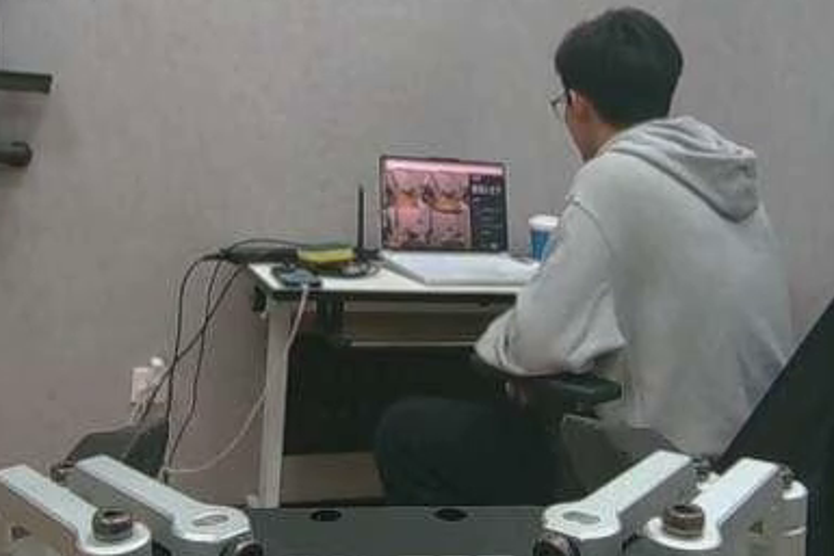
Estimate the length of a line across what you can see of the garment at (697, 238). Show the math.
Real span ~ 39.9 cm
Endpoints: (616, 378), (748, 152)
Span in the image = sqrt((748 - 616)**2 + (378 - 152)**2) = 262 px
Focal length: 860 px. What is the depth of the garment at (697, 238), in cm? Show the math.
Distance from the camera = focal length * real span / span in the image = 860 * 39.9 / 262 = 131.0 cm
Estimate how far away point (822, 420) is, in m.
1.211
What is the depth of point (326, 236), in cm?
221.3
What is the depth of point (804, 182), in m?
1.987
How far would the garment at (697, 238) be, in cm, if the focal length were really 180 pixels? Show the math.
Distance from the camera = focal length * real span / span in the image = 180 * 39.9 / 262 = 27.4 cm
